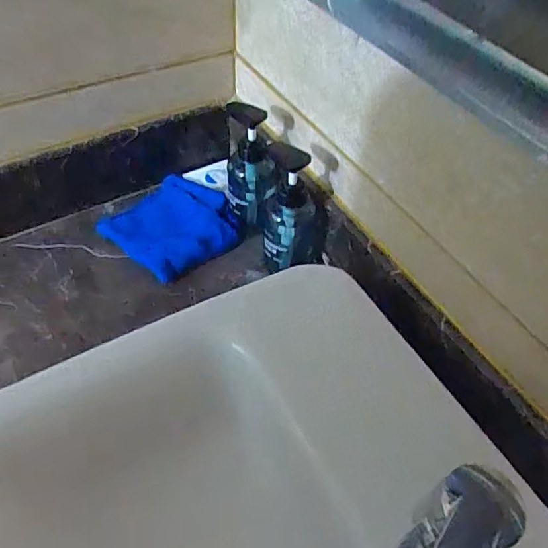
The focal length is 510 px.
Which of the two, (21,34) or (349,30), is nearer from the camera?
(349,30)

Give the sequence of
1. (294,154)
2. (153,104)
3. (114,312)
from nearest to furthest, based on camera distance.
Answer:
(294,154) → (114,312) → (153,104)

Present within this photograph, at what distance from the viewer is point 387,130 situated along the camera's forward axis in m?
0.482

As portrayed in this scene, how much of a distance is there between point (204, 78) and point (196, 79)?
14 millimetres

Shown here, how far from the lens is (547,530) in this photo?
1.361 ft

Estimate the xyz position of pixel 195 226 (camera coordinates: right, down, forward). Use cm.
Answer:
(-10.3, -6.2, 66.3)

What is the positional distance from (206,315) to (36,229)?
364mm

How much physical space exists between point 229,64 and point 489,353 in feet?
1.696

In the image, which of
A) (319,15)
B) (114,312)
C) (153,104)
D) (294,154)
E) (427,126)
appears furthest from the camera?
(153,104)

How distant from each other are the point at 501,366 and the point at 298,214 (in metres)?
0.273

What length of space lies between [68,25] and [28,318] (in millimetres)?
358

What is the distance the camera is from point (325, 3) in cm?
45.3

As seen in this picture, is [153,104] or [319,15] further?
[153,104]

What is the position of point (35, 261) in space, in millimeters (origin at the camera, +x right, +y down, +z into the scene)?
(-323, -17, 686)

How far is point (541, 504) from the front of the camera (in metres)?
0.424

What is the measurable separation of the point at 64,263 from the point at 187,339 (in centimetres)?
29.5

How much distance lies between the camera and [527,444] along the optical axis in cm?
43.8

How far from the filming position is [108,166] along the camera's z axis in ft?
2.382

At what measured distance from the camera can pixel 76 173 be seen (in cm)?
70.9

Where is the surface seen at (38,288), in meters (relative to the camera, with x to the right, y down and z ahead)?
(-0.302, 0.018, 0.651)

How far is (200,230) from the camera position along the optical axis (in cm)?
66.1

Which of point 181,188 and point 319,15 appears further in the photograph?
point 181,188

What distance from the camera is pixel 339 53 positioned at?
49.9 cm
